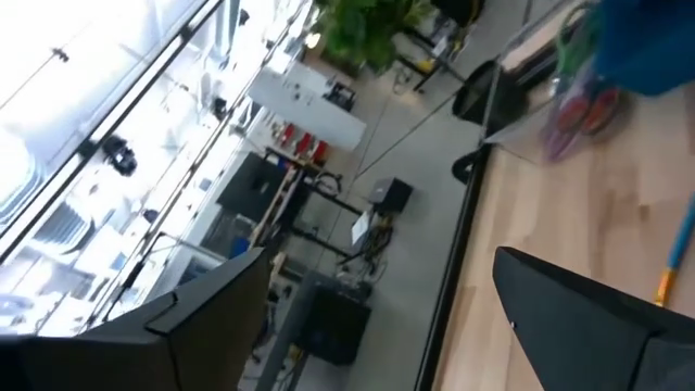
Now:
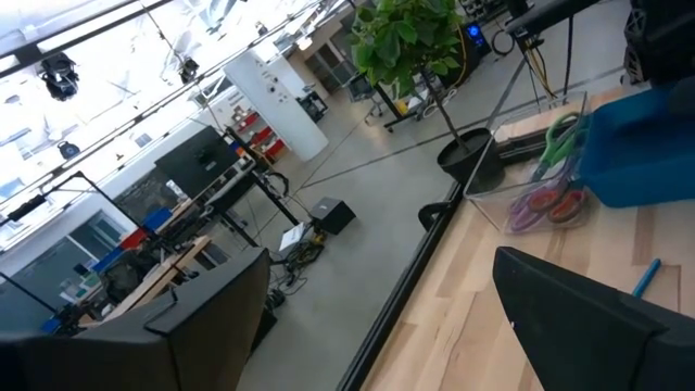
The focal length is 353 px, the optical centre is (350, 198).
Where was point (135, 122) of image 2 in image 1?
[191, 171]
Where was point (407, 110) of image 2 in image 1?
[431, 65]
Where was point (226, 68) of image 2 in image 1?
[250, 93]
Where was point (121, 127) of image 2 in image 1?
[182, 180]
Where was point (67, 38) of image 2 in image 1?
[111, 121]
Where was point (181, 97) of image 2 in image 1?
[223, 134]
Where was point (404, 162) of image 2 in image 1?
[445, 118]
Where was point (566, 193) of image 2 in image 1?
[595, 100]
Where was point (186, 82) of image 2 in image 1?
[220, 119]
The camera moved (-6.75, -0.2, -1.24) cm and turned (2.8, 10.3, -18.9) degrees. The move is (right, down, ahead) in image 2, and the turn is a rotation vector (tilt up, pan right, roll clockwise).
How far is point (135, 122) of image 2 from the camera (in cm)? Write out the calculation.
Same point in image 1: (191, 171)
Lens distortion: small
Without the rotation = (191, 171) rotated by (-2.8, -10.3, 18.9) degrees = (127, 120)
Parallax in x = 127 - 135 = -8 px, too small to triangulate
Depth ≈ 417.4 cm
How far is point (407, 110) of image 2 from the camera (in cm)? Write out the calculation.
Same point in image 1: (431, 65)
Lens distortion: small
Without the rotation = (431, 65) rotated by (-2.8, -10.3, 18.9) degrees = (400, 110)
Parallax in x = 400 - 407 = -7 px, too small to triangulate
Depth ≈ 469.5 cm
